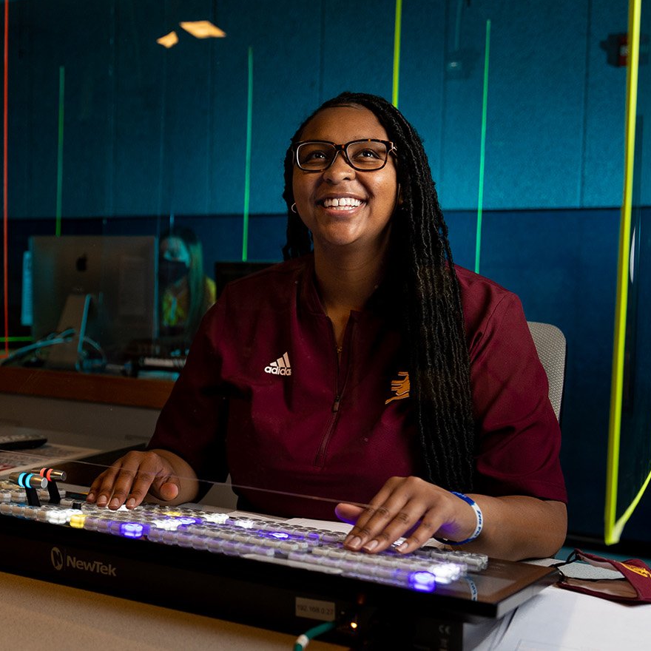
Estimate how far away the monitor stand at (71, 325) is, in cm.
203.1
